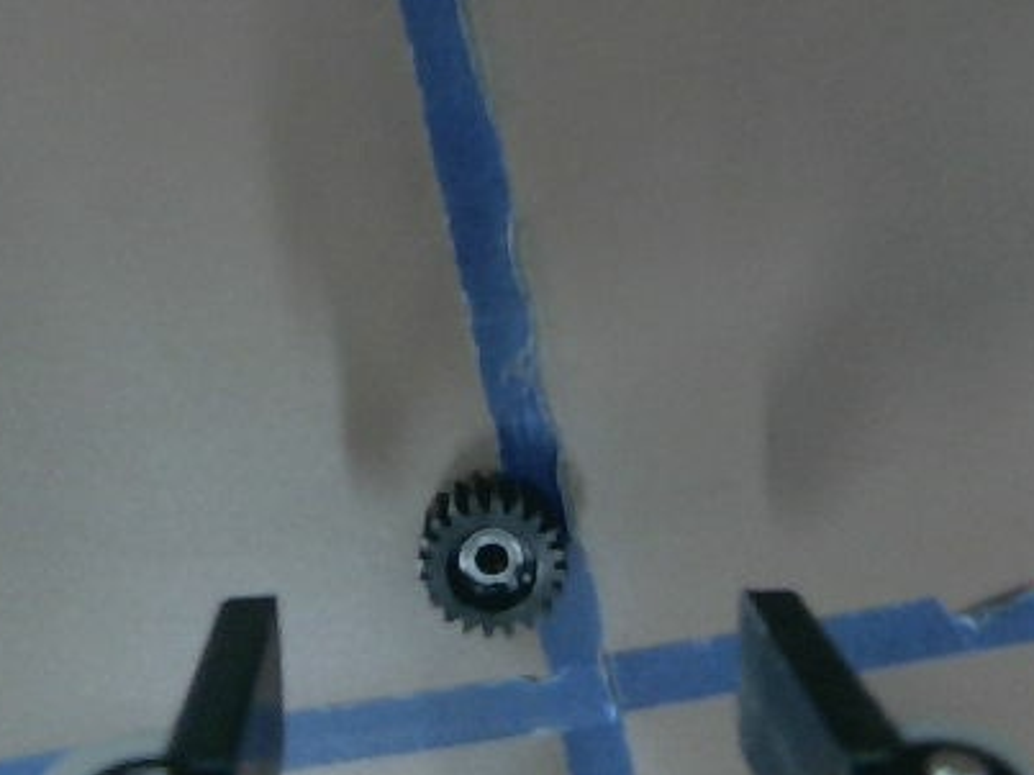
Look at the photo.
how wide the small black toothed gear near (496,542) is? Measure in cm. Roughly is fine. Reply in plain English.
Answer:
2cm
What's the camera's distance to the small black toothed gear near (496,542)? Measure in cm. Roughly is fine. Reply in plain English.
Answer:
Roughly 17cm from the viewpoint.
